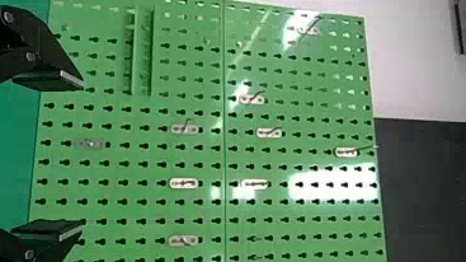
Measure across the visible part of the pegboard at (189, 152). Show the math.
True size ≈ 109.5 cm
Edges: (36, 152), (375, 152)
Apparent size = 375 - 36 = 339 px
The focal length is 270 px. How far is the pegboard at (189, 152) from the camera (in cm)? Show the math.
Distance from the camera = focal length × true size / apparent size = 270 × 109.5 / 339 = 87.2 cm
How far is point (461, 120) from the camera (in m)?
1.205
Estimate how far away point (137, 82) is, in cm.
85.5
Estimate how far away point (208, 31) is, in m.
0.918
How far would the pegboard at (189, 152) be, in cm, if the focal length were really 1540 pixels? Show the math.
Distance from the camera = focal length × true size / apparent size = 1540 × 109.5 / 339 = 497.4 cm
